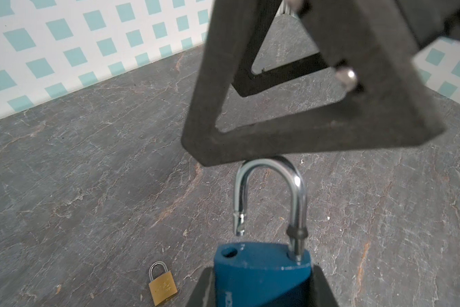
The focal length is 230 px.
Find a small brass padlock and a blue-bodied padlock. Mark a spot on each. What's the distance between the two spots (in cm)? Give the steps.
Small brass padlock: pixel (162, 285), depth ≈ 25.4 cm
Blue-bodied padlock: pixel (262, 271), depth ≈ 8.4 cm
Offset across the image ≈ 14.6 cm
Depth offset = 25.4 - 8.4 = 17.0 cm
Straight-line distance = √(offset across the image² + depth offset²) = √(14.6² + 17.0²) = 22.4 cm
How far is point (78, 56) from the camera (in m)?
0.463
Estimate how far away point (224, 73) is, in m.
0.067
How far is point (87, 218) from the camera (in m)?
0.304
